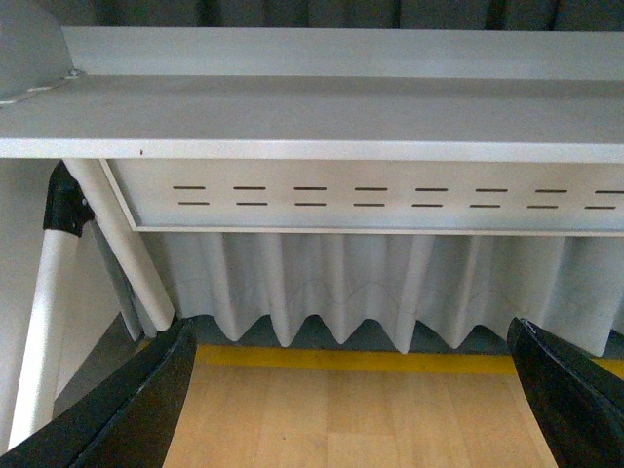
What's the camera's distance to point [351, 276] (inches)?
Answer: 29.2 in
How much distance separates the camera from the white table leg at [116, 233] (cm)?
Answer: 57.0 cm
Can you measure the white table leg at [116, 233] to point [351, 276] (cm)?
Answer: 41.0 cm
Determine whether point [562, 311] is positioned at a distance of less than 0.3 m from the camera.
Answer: no
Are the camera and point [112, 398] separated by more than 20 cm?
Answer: no
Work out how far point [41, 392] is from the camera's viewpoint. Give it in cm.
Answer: 43.1 cm
